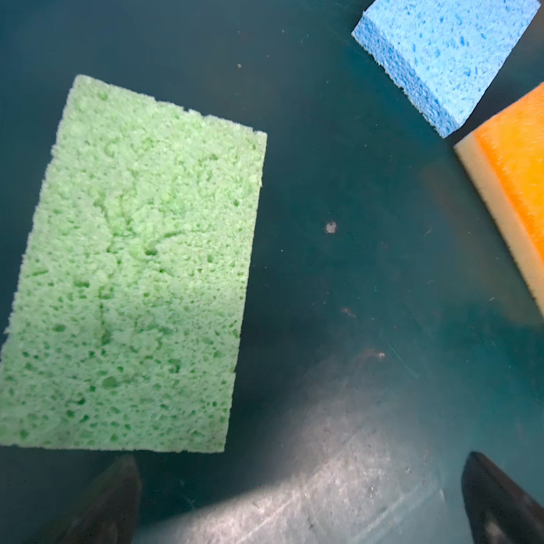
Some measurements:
- Toward the orange sponge at (531, 156): must the hidden green sponge at (120, 349) shift left or right in the frame?
- Right.
- Does the blue sponge at (442, 29) lie more than 0.1 m away from the gripper's fingertips in a direct line? Yes or no?
- Yes.
- To end up at the orange sponge at (531, 156), does the hidden green sponge at (120, 349) have to move farther from the camera or closer to it?
- Farther.
- If the orange sponge at (531, 156) is your reference, is the blue sponge at (442, 29) up or down in this image?
- Up.
